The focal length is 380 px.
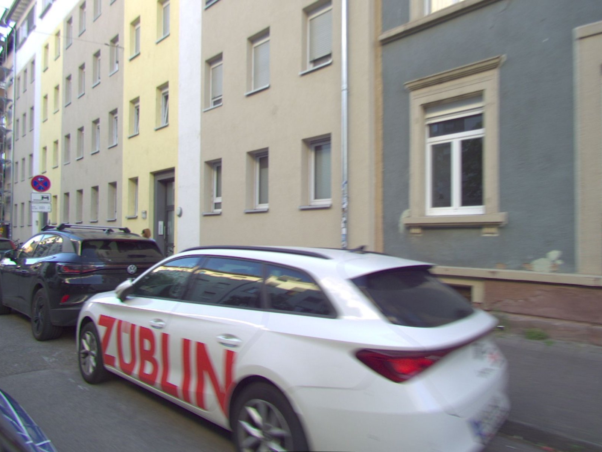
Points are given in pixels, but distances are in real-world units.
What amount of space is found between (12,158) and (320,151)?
1136 inches

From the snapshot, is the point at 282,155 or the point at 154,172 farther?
the point at 154,172

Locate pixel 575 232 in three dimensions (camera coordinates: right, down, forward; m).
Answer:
(3.57, 0.08, 4.79)

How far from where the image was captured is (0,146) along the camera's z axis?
25306mm

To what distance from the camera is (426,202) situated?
6.27m

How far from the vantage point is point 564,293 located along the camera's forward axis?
483 centimetres

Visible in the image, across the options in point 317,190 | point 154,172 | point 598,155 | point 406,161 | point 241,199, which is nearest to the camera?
point 598,155

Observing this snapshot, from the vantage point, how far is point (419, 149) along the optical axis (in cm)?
624

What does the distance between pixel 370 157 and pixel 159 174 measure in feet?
26.7

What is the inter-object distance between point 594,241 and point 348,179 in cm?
373

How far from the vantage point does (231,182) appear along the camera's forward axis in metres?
9.41

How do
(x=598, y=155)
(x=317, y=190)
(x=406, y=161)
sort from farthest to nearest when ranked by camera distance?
(x=317, y=190)
(x=406, y=161)
(x=598, y=155)

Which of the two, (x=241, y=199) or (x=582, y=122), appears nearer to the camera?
(x=582, y=122)

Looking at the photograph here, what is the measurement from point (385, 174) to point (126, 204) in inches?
406

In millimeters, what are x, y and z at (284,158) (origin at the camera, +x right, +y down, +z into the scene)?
(-366, -1426, 8187)

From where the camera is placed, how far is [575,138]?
4795 millimetres

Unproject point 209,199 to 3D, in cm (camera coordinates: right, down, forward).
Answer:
(-249, -69, 1030)

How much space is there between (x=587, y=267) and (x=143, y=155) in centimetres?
1238

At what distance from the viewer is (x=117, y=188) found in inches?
556

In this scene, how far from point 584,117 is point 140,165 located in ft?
40.1

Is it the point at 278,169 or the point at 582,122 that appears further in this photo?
the point at 278,169

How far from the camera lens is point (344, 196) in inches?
278

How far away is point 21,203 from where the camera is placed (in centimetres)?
2414
